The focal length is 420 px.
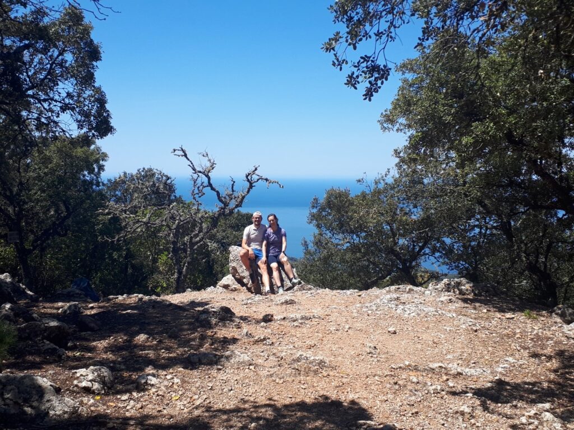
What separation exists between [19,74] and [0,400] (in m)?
8.48

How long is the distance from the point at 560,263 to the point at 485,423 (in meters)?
11.1

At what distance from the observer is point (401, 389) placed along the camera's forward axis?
15.4 feet

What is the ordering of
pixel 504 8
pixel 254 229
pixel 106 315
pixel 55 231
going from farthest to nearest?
pixel 55 231
pixel 254 229
pixel 106 315
pixel 504 8

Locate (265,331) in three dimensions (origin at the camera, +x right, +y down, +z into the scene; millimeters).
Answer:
(-317, 1762, 6285)

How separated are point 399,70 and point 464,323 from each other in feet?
20.9

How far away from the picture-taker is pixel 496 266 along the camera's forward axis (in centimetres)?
1280

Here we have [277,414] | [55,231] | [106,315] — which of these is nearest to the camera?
[277,414]

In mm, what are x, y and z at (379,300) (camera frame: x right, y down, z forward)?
(1788, 1669, 8086)

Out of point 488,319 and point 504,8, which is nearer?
point 504,8

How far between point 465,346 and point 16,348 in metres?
5.79

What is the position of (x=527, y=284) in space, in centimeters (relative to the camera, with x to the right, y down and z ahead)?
(714, 205, 1237)

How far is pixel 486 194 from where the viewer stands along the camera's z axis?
880 cm

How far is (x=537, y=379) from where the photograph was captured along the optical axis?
5164 mm

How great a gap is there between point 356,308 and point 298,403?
3.82 m

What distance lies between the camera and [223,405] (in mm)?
4062

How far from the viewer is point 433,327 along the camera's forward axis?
22.1 ft

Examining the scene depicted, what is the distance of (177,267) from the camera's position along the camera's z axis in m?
16.5

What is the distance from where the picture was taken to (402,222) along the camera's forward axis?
1498 cm

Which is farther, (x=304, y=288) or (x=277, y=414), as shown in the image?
(x=304, y=288)

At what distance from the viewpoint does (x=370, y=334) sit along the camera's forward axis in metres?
6.48

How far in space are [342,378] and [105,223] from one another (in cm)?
1625
